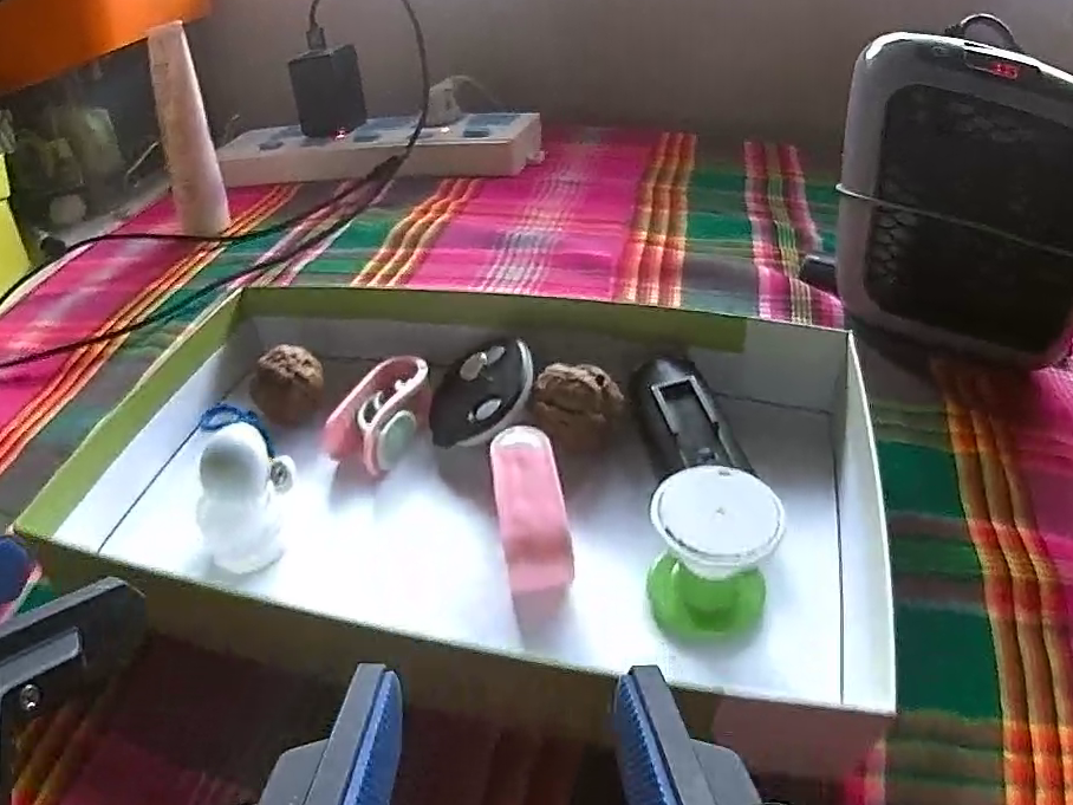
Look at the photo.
Prompt: Can you tell me whether the pink clip @ (371, 428) or the white round lid @ (719, 518) is closer to the camera?
Response: The white round lid.

Prompt: Could you tell me how long the pink clip @ (371, 428) is in the real world?
Response: Approximately 44 millimeters.

Prompt: What's the camera depth reading for the green-rimmed white box @ (390, 566)?
Response: Approximately 215 millimeters.

